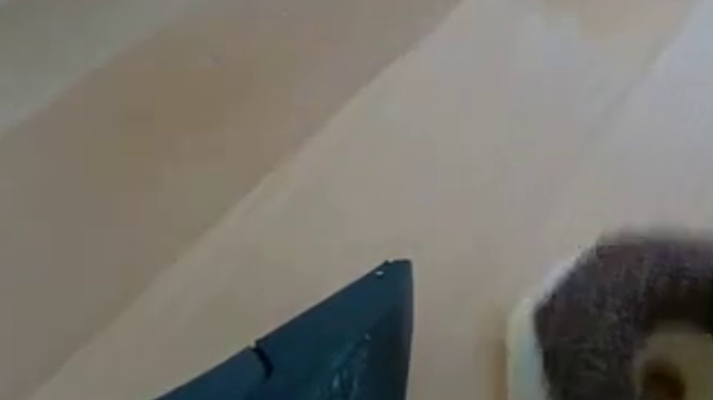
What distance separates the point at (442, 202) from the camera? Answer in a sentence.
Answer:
That's 14.7 centimetres.
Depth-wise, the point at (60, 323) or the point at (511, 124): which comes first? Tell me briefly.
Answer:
The point at (60, 323), it seems.
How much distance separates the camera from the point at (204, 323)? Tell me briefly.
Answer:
Maybe 13.3 centimetres.
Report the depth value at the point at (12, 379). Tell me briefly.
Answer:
Roughly 12.9 centimetres from the viewpoint.
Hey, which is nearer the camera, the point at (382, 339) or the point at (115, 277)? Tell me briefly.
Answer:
Going with the point at (382, 339).
